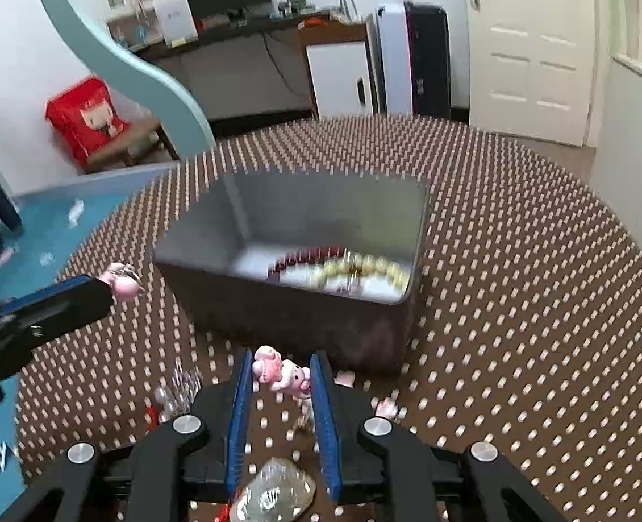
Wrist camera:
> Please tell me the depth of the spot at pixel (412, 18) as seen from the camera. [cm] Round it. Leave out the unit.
127
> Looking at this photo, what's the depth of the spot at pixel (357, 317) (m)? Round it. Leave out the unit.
0.15
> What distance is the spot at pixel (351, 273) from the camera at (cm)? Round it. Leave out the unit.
23
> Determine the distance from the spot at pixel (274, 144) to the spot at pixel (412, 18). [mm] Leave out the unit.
1360
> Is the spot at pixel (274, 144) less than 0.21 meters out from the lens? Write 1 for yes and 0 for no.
0
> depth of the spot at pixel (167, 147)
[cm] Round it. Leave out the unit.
173
